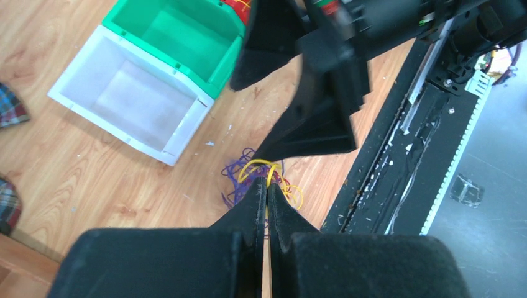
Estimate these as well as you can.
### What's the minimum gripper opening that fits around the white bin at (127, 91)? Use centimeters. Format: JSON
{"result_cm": 11.9}

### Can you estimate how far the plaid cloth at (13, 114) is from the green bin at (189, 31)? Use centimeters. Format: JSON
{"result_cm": 30.0}

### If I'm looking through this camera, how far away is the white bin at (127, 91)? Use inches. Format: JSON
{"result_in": 17.2}

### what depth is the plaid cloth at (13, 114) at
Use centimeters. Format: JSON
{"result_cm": 40.7}

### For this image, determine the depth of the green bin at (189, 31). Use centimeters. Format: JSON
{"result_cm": 45.8}

